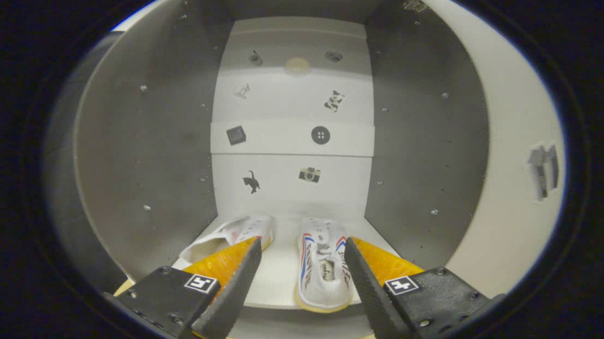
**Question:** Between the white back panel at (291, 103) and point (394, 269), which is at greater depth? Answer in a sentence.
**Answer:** From the camera's viewpoint, the farther of the white back panel at (291, 103) and point (394, 269) is the white back panel at (291, 103).

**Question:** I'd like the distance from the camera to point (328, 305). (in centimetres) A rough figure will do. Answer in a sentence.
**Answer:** In this image, the depth of point (328, 305) is roughly 14 centimetres.

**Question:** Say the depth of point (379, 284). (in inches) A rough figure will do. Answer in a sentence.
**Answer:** Point (379, 284) lies at roughly 3 inches from the camera.

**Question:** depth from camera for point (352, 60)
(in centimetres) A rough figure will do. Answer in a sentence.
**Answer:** The camera is separated from point (352, 60) by 34 centimetres.

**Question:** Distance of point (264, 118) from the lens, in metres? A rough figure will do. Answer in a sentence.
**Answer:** The depth of point (264, 118) is 0.36 metres.

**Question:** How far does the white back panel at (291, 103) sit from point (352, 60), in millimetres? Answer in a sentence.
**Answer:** The distance of point (352, 60) from the white back panel at (291, 103) is about 197 millimetres.

